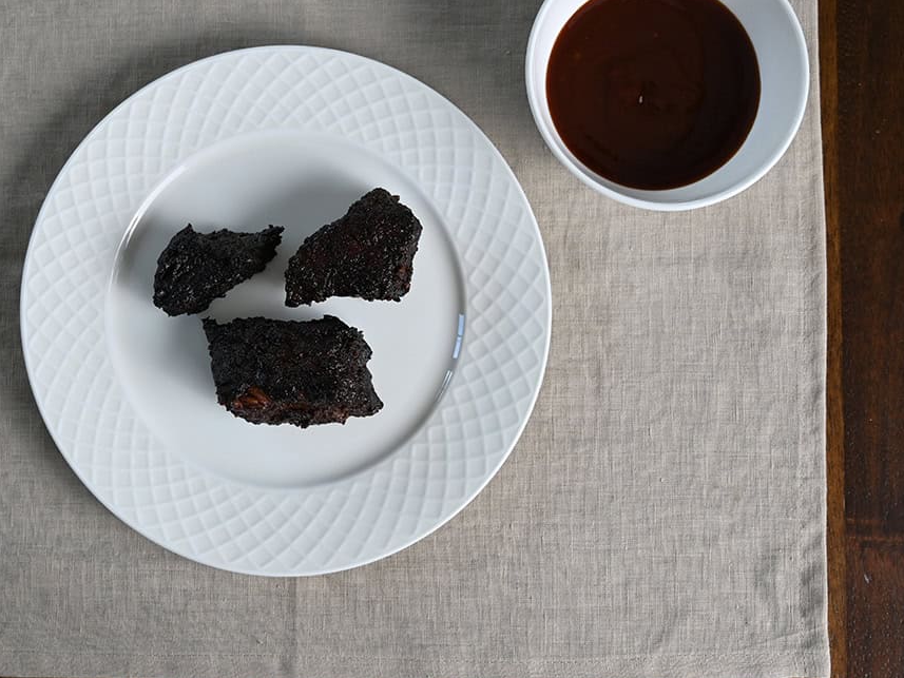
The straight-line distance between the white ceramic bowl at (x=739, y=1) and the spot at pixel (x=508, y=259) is 15.4 cm.
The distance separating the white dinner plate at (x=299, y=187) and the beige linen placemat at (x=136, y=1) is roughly 12.3 cm.
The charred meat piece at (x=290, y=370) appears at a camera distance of 54.3 cm.
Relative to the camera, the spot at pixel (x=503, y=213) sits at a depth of 56.1 cm.
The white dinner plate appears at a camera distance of 57.3 cm.
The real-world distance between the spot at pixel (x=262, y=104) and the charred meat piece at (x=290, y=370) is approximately 12.5 cm.
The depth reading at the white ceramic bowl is 54.1 cm.
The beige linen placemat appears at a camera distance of 59.1 cm.
